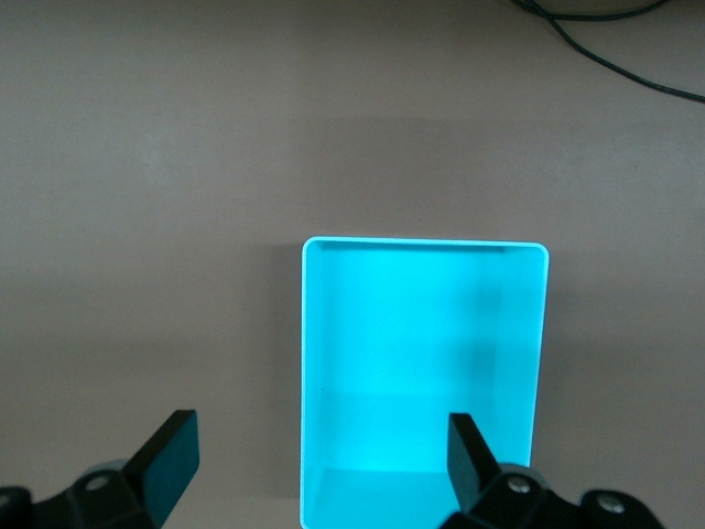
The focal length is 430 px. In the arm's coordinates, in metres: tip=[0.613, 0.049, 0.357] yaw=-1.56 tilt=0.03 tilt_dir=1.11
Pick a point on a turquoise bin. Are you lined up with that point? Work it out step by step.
Turquoise bin: pixel (422, 330)
Going straight down, the gripper lands at: (350, 284)
Offset right in the image ~ 0.088 m
Offset up in the image ~ -0.058 m
Image right, in the arm's axes = (cos(yaw), sin(yaw)) = (cos(-1.56), sin(-1.56)) = (0.011, -1.000)
Image up, in the arm's axes = (-sin(yaw), cos(yaw)) = (1.000, 0.011)
Move = offset right * image right + offset up * image up = 0.088 * (0.011, -1.000) + (-0.058) * (1.000, 0.011) = (-0.057, -0.089) m
New position = tip + move = (0.613, 0.049) + (-0.057, -0.089) = (0.556, -0.040) m
Distance to move = sqrt((-0.057)**2 + (-0.089)**2) = 0.106 m
Lined up (within 0.02 m)? 0.106 >= 0.02, so no
